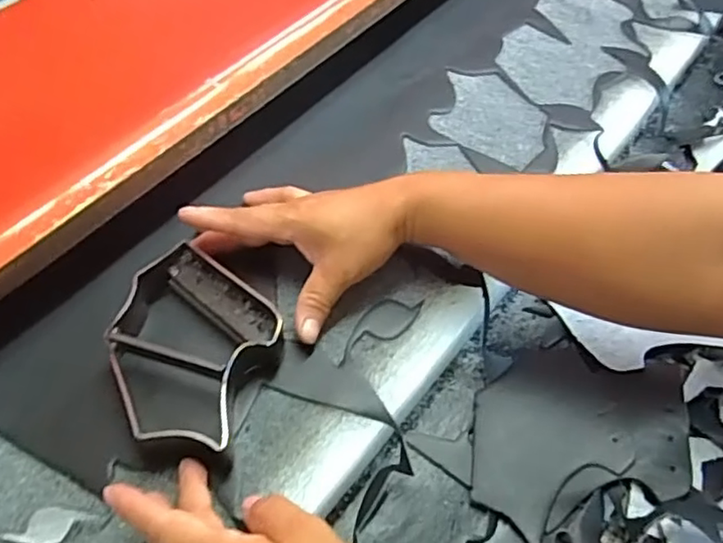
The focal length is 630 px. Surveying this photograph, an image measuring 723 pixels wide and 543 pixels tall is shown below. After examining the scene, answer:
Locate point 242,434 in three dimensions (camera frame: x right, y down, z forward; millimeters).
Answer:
(-75, 102, 396)

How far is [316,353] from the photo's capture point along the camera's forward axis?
0.43 meters

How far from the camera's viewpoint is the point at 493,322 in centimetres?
49.0

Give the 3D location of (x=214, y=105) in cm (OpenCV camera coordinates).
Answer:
(-11.3, -12.7, 48.1)

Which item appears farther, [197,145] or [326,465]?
[197,145]

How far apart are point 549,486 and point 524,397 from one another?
0.208 feet

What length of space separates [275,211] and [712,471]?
32.5 centimetres

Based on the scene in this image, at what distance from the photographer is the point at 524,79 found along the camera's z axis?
24.43 inches

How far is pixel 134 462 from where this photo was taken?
0.38 meters

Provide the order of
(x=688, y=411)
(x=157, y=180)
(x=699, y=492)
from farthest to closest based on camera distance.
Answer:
(x=157, y=180), (x=688, y=411), (x=699, y=492)

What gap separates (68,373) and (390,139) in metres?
0.32

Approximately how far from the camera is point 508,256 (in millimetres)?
413

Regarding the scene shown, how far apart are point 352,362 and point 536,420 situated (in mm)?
131

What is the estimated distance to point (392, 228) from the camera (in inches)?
16.72

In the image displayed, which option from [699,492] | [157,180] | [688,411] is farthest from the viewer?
[157,180]

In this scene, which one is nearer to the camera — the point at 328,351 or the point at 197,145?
the point at 328,351

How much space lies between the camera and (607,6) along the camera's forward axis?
2.279ft

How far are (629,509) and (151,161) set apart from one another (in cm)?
39.1

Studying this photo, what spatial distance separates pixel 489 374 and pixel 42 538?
0.30 m

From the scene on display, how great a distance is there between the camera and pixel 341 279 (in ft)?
1.40

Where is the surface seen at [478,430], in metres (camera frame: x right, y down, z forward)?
(0.080, 0.108, 0.430)

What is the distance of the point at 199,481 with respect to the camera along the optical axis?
14.11 inches

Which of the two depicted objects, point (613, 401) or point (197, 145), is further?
point (197, 145)
